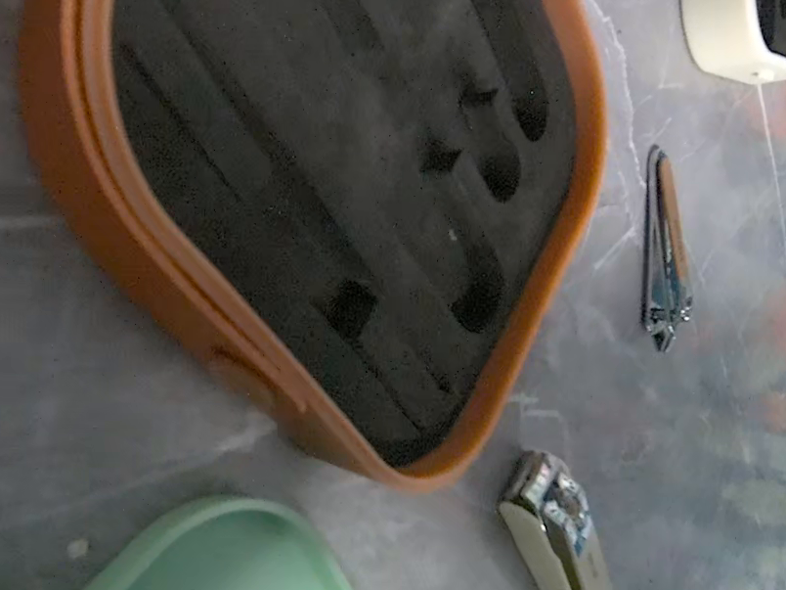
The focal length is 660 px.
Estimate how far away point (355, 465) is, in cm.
11.4
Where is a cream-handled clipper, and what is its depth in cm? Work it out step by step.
Position in the image: (545, 512)
Edge pixels: (533, 575), (598, 542)
Apparent size = √((598 − 533)² + (575 − 542)²) = 73 px
Real size ≈ 1.9 cm
Distance = focal length × real size ÷ apparent size = 660 × 1.9 ÷ 73 = 17.2 cm
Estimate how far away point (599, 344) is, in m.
0.20
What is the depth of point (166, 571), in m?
0.10
